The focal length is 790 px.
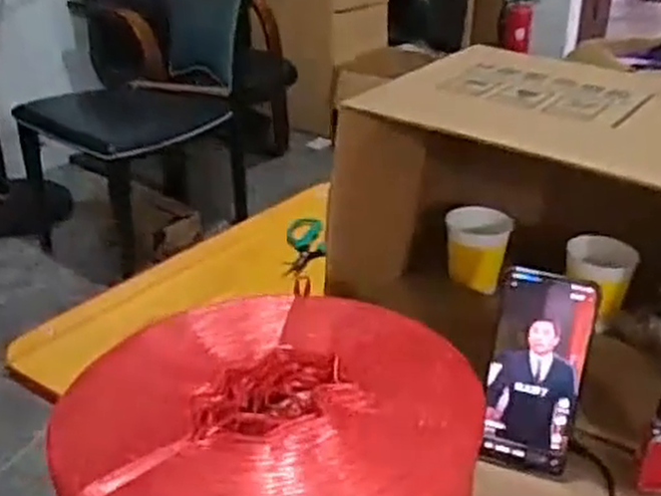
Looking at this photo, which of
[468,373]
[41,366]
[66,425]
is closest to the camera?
[66,425]

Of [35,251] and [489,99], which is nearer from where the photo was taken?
[489,99]

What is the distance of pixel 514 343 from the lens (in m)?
0.65

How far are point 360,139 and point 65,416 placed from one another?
1.241 ft

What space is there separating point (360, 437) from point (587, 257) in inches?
16.25

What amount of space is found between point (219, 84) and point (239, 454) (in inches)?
83.28

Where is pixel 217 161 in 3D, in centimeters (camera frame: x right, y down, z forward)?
(-36.2, -27.7, 255.4)

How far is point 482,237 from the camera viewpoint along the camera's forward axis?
84.6cm

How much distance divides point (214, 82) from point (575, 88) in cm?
187.5

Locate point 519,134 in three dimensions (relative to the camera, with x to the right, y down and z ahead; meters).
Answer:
(0.154, -0.092, 0.644)

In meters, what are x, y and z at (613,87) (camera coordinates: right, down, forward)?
(0.285, -0.162, 0.797)

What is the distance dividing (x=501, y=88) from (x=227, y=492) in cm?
48.3

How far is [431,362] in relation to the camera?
581 mm

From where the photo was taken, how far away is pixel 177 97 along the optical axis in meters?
2.49

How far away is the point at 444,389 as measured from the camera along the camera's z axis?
0.55m

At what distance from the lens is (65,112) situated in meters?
2.38

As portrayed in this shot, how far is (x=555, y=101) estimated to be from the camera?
0.74 metres

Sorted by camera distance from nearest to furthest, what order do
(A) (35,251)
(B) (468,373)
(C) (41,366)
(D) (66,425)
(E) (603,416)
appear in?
(D) (66,425) < (B) (468,373) < (E) (603,416) < (C) (41,366) < (A) (35,251)

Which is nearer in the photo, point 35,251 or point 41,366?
point 41,366

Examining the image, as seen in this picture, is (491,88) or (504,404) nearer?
(504,404)

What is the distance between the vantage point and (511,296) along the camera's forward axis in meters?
0.65

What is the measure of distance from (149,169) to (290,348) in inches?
72.31

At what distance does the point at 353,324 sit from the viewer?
63.8 cm
